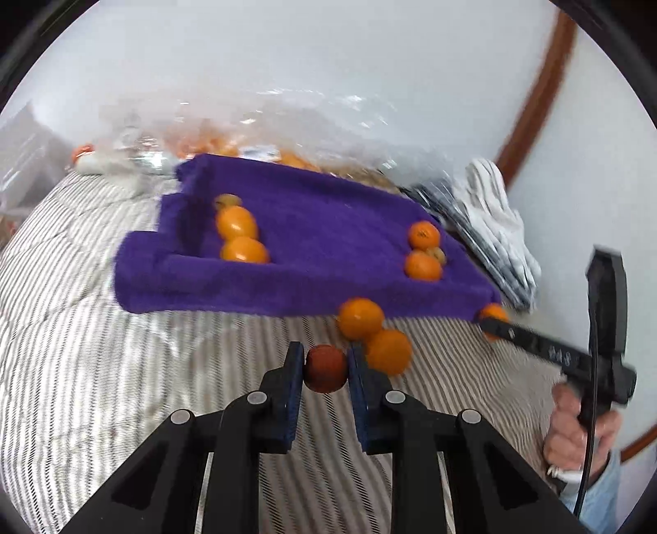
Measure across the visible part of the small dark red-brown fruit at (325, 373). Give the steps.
Actual span ~ 2.3 cm
Edge pixels: (324, 393), (327, 344)
Span in the image = sqrt((327 - 324)**2 + (393 - 344)**2) = 49 px
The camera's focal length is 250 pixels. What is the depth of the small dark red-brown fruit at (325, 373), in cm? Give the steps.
Depth = focal length * actual span / span in the image = 250 * 2.3 / 49 = 11.7 cm
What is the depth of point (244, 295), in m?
0.16
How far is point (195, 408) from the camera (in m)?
0.11
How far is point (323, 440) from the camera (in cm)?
11.9
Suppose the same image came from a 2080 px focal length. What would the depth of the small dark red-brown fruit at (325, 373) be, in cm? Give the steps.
Depth = focal length * actual span / span in the image = 2080 * 2.3 / 49 = 97.6 cm
